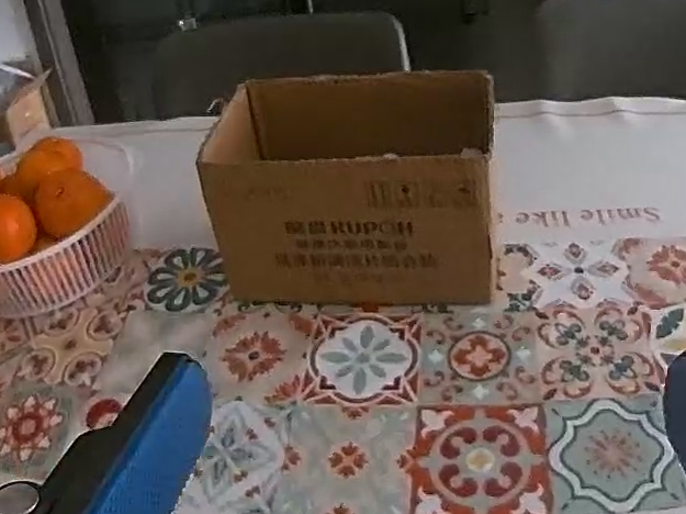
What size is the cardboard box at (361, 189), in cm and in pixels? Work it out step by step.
Real size ≈ 22.5 cm
Opposite edges: (204, 193), (490, 186)
Size in pixels = √((490 - 204)² + (193 - 186)²) = 286 px
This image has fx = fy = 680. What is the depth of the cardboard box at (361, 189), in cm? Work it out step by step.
Distance from the camera = focal length · real size / size in pixels = 680 · 22.5 / 286 = 53.5 cm
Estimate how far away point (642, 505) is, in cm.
39.0
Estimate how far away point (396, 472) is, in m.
0.43
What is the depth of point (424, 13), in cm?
325.0
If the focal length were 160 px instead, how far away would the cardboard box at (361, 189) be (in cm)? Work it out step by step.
Distance from the camera = focal length · real size / size in pixels = 160 · 22.5 / 286 = 12.6 cm
